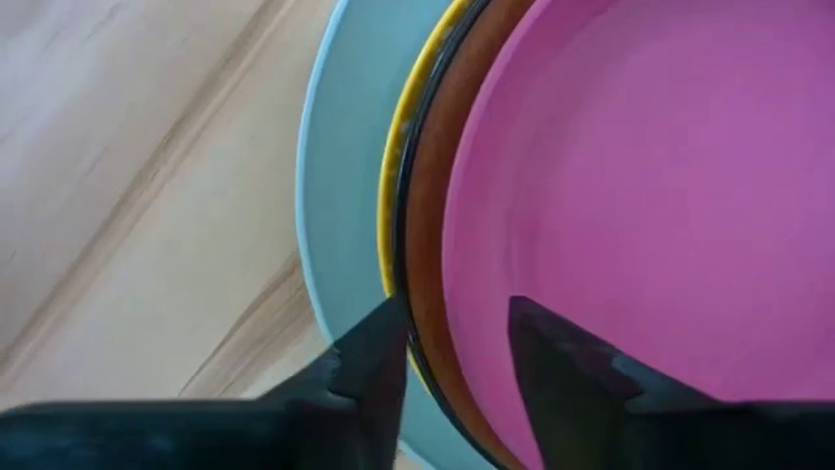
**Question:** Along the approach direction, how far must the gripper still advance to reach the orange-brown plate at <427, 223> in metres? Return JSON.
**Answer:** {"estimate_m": 0.014}

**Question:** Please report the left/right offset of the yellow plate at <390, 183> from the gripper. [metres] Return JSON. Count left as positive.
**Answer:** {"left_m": 0.019}

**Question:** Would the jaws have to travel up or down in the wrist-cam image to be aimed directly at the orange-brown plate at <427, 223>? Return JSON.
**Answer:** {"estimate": "up"}

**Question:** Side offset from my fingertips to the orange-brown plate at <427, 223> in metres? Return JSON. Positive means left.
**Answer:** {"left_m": 0.009}

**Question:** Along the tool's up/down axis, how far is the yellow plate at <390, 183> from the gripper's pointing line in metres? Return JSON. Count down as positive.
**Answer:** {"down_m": -0.030}

